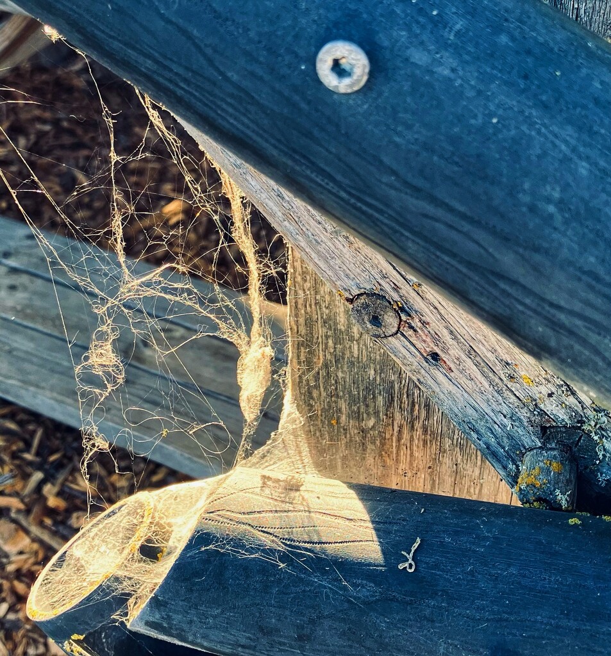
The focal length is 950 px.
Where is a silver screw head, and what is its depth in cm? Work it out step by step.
Pixel: (342, 66)
Edge pixels: (322, 47), (361, 86)
Span in the image = √((361 - 322)² + (86 - 47)²) = 55 px
Physical span ≈ 1.3 cm
Distance = focal length × physical span / span in the image = 950 × 1.3 / 55 = 22.5 cm
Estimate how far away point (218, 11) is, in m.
0.22
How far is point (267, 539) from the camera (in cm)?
31.8
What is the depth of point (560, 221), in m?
0.22
